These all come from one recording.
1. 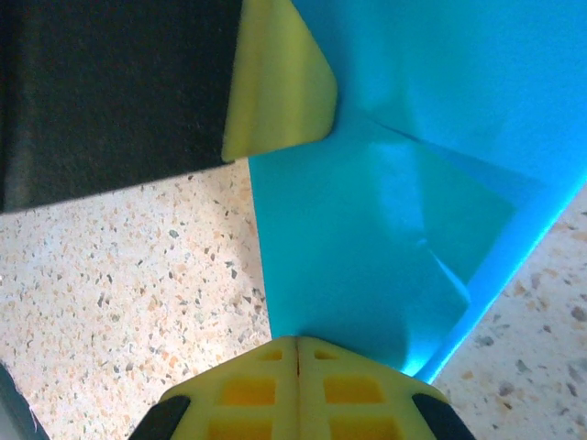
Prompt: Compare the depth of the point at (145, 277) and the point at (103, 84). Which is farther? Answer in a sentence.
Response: Between the point at (145, 277) and the point at (103, 84), the one lying at greater depth is the point at (145, 277).

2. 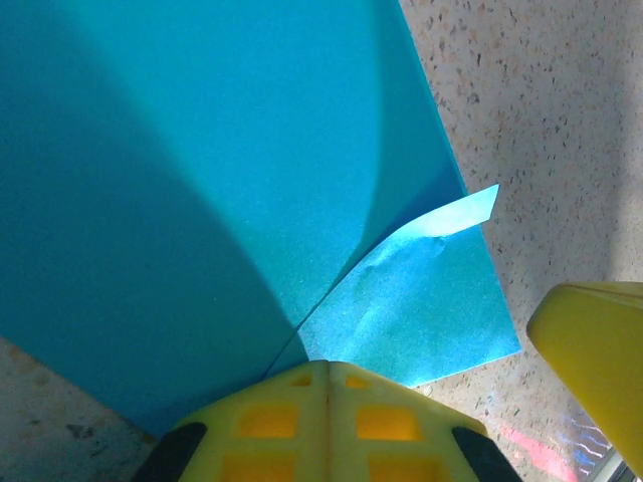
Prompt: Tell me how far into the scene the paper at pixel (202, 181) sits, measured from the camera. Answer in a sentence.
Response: The z-distance from the camera to the paper at pixel (202, 181) is 0.068 meters.

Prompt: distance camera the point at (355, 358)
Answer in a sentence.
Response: The camera sees the point at (355, 358) at a depth of 0.100 meters.

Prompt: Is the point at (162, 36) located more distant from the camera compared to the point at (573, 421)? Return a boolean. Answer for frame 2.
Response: false

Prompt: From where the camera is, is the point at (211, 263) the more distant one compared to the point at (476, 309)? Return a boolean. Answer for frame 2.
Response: false

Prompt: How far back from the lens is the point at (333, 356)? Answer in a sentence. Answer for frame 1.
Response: From the lens, the point at (333, 356) is about 0.080 meters away.

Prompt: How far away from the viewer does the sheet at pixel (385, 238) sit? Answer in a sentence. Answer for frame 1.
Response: The distance from the camera to the sheet at pixel (385, 238) is 0.086 meters.

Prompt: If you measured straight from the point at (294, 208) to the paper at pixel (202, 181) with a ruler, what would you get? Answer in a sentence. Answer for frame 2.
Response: Measured in 3D, the distance from the point at (294, 208) to the paper at pixel (202, 181) is 0.021 meters.

